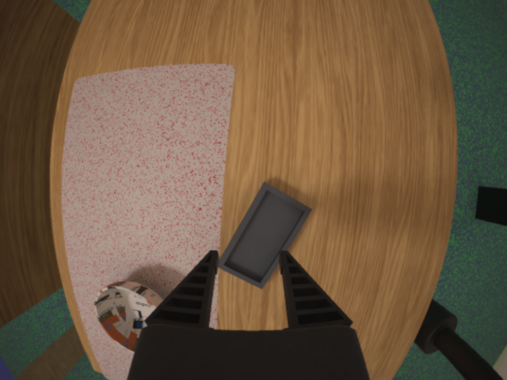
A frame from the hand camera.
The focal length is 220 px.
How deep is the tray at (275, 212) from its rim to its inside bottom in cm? 0.8
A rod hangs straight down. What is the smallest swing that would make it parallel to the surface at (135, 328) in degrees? 43
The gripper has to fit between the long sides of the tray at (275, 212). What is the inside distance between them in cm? 4.5
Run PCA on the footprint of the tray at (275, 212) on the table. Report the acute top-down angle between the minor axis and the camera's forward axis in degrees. 61
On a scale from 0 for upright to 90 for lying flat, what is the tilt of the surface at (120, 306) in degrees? 46
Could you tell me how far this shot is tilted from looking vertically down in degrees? 4
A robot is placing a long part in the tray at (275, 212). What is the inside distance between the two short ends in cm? 9.1
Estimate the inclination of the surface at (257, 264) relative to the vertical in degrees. 90
